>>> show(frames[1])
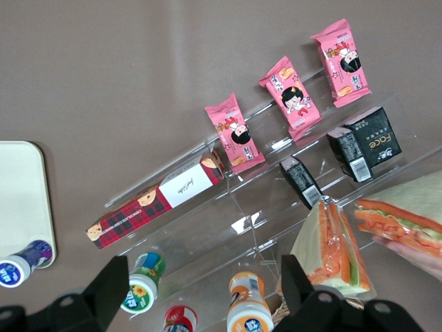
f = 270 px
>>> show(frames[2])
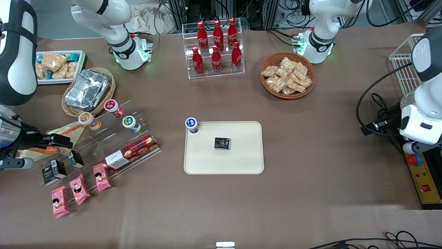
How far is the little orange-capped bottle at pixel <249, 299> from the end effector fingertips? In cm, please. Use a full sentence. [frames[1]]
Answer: The little orange-capped bottle at pixel <249, 299> sits 21.4 centimeters from the gripper's fingertips.
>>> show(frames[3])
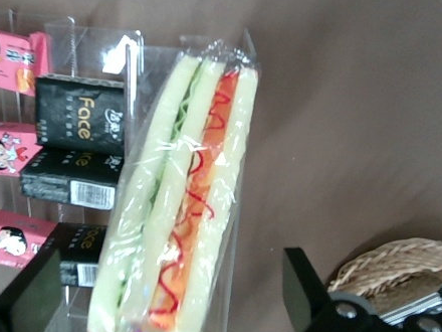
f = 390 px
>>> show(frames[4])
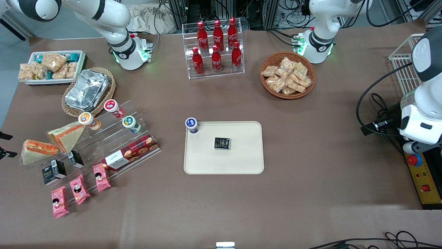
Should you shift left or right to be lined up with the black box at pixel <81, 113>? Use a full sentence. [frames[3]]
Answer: Relative to the end effector, the black box at pixel <81, 113> falls on the left.
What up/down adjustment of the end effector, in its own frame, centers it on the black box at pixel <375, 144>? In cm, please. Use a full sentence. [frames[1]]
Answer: Seen from the wrist camera, the black box at pixel <375, 144> sits off the gripper axis vertically, at 5.5 centimeters up.
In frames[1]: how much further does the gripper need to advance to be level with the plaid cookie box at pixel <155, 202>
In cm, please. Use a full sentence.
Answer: Along where the gripper points, the separation between its tips and the plaid cookie box at pixel <155, 202> is 25.0 centimeters.
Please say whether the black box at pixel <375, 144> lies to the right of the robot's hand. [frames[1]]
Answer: yes
